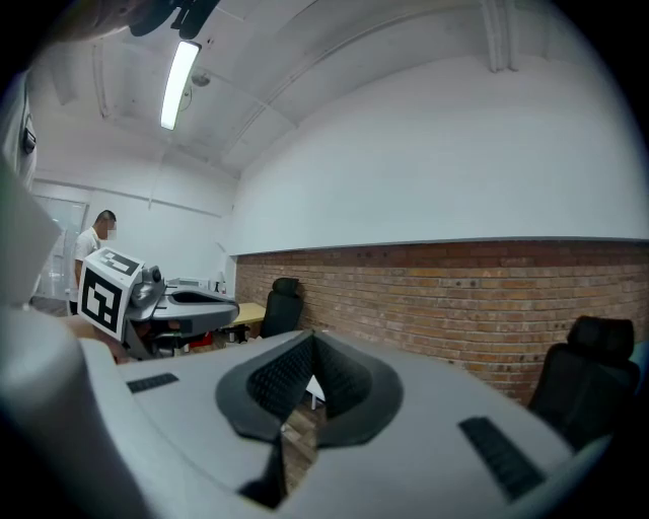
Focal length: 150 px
(1) For pixel (249, 274) and pixel (341, 118), whose distance to the camera is larger?
A: pixel (341, 118) B: pixel (249, 274)
Solution: B
(2) Range to pixel (419, 286)?
A: 1161 mm B: 810 mm
Solution: B
(3) From the camera, how far is pixel (358, 322)?
A: 4309 mm B: 492 mm C: 2090 mm D: 1014 mm
Solution: D
(4) Along the optical axis, what's the offset from pixel (279, 141) to pixel (236, 158)?
A: 565 mm B: 311 mm
Solution: B
(5) Taking depth into account, what's the distance between pixel (419, 286) and pixel (279, 141)?
A: 1388 mm B: 2287 mm
Solution: B
(6) Camera distance of pixel (402, 306)?
A: 420 mm B: 206 mm C: 856 mm
Solution: C
